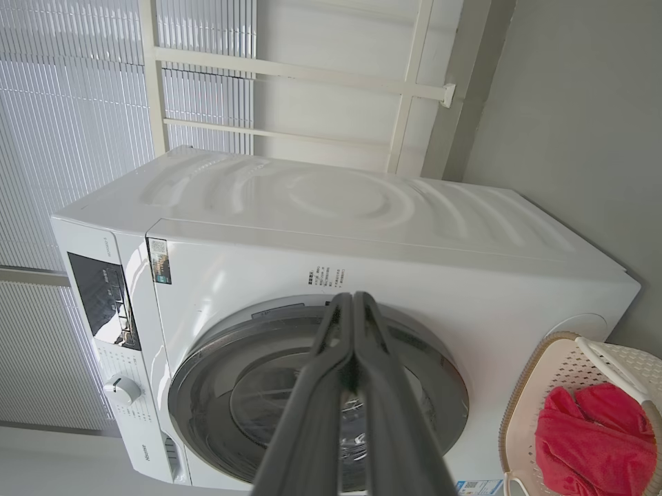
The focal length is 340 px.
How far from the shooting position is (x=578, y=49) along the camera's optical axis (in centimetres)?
68.5

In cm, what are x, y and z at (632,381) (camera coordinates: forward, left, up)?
(33.8, -32.4, -14.3)

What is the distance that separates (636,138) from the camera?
52.6cm

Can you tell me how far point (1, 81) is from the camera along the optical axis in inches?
52.33

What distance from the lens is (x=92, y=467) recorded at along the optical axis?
2.00m

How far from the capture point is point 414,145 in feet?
4.49

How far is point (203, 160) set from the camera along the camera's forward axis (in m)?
0.72

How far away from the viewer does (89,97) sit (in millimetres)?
1349

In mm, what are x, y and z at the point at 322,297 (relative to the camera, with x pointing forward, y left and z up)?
(446, 13, -66)

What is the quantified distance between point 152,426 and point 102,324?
0.23 meters

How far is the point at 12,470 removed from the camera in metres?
1.95

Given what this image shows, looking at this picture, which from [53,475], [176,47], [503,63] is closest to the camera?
[503,63]

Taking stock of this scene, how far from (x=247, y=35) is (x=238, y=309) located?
1120 millimetres

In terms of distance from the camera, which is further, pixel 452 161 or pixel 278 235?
pixel 452 161

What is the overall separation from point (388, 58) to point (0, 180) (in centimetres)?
170.7

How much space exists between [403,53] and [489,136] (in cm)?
48.1

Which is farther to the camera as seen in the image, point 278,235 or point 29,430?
point 29,430

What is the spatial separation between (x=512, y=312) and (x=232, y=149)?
1.22 m

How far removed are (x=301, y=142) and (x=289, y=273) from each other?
1.06 metres

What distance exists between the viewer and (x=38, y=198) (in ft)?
5.02

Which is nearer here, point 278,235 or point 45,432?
point 278,235

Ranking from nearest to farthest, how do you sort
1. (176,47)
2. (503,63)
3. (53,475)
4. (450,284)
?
1. (450,284)
2. (503,63)
3. (176,47)
4. (53,475)

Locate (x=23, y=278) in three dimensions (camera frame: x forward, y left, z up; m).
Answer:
(1.691, 1.538, -0.153)
